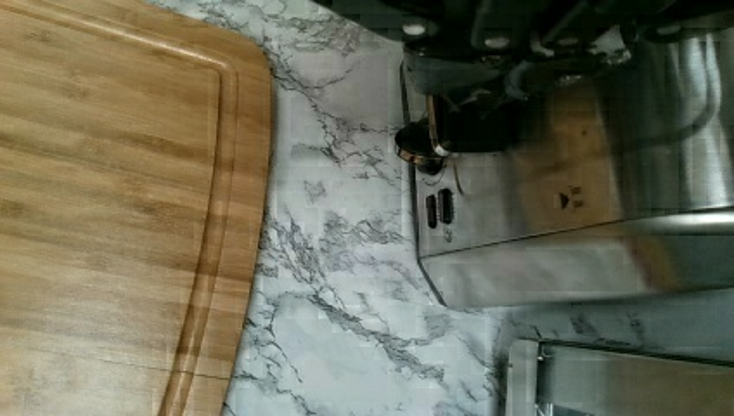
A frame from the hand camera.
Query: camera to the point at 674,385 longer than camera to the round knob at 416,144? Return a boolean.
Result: False
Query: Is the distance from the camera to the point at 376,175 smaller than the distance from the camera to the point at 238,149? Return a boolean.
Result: False
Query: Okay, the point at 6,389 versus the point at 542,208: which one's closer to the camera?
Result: The point at 542,208
